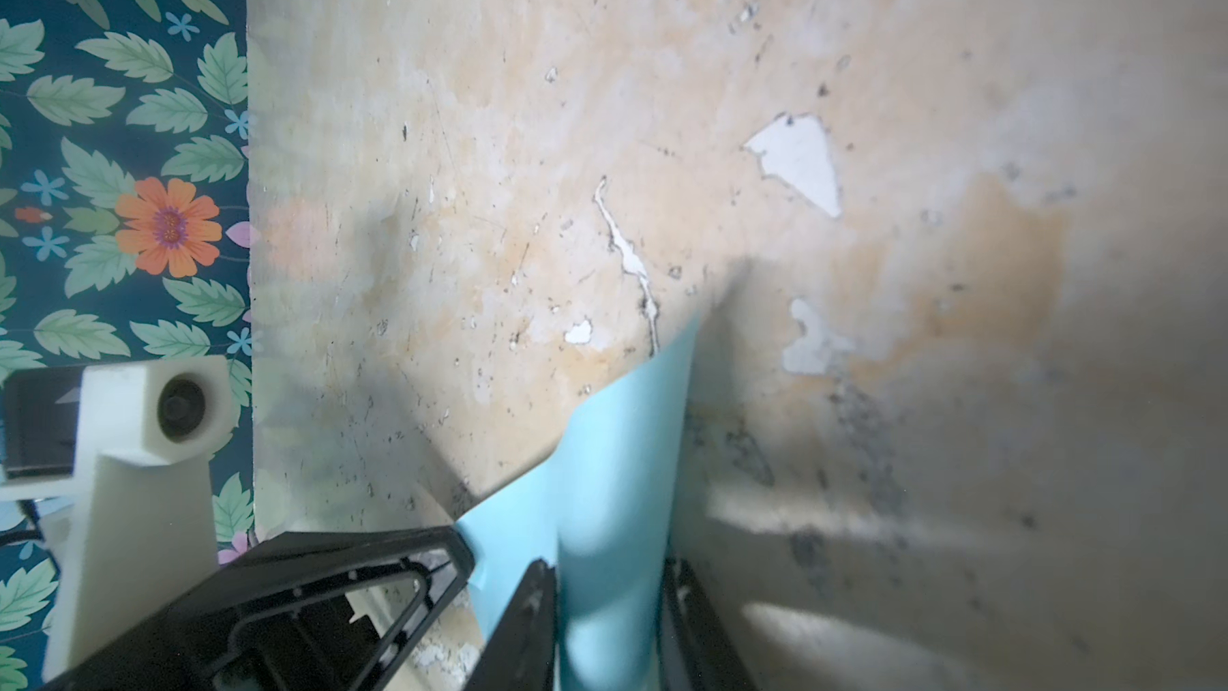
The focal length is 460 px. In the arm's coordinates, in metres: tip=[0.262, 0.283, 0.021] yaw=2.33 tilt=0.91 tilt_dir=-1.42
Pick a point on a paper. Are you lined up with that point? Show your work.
Paper: pixel (613, 526)
Where the gripper would land if it went straight down: (595, 585)
Error right in the picture ≈ 0.003 m
Error up in the picture ≈ 0.012 m
Picture right, in the arm's axes = (cos(yaw), sin(yaw)) = (cos(2.33), sin(2.33)) = (-0.688, 0.725)
Picture up, in the arm's axes = (-sin(yaw), cos(yaw)) = (-0.725, -0.688)
Move = error right · picture right + error up · picture up = 0.003 · (-0.688, 0.725) + 0.012 · (-0.725, -0.688) = (-0.011, -0.006) m
New position = tip + move = (0.262, 0.283) + (-0.011, -0.006) = (0.251, 0.277) m
Distance to move = √((-0.011)² + (-0.006)²) = 0.013 m
Lined up (within 0.02 m)? 0.013 < 0.02, so yes
